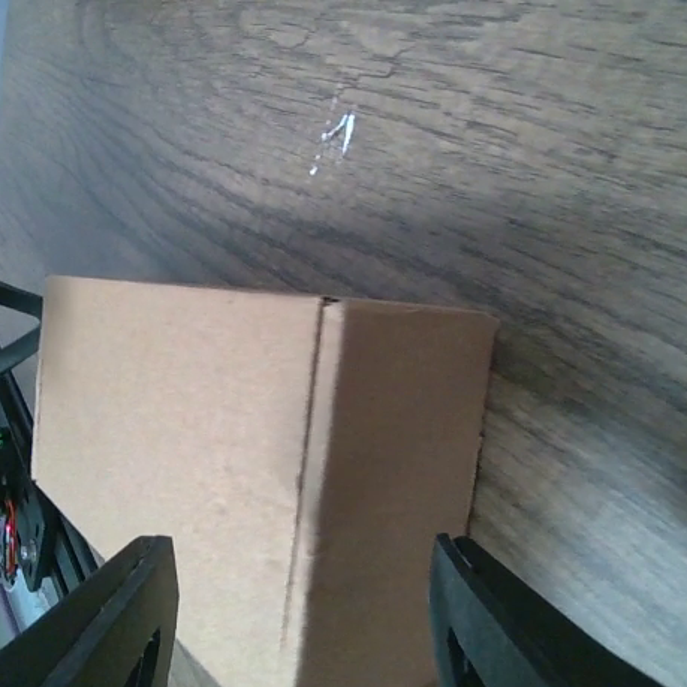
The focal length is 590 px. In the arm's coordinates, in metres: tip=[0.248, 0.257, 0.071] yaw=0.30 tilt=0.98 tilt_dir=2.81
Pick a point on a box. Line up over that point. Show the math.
Box: pixel (291, 434)
Where the gripper would land: (506, 523)
Gap right in the picture ~ -0.014 m
Gap up in the picture ~ 0.021 m
Picture right, in the arm's axes = (cos(yaw), sin(yaw)) = (cos(0.30), sin(0.30)) = (0.955, 0.296)
Picture up, in the arm's axes = (-sin(yaw), cos(yaw)) = (-0.296, 0.955)
Move = gap right * picture right + gap up * picture up = -0.014 * (0.955, 0.296) + 0.021 * (-0.296, 0.955) = (-0.020, 0.016) m
New position = tip + move = (0.248, 0.257) + (-0.020, 0.016) = (0.228, 0.273) m
Length of the move = sqrt((-0.020)**2 + 0.016**2) = 0.026 m
Lined up to begin with (within 0.02 m)? 0.026 >= 0.02, so no
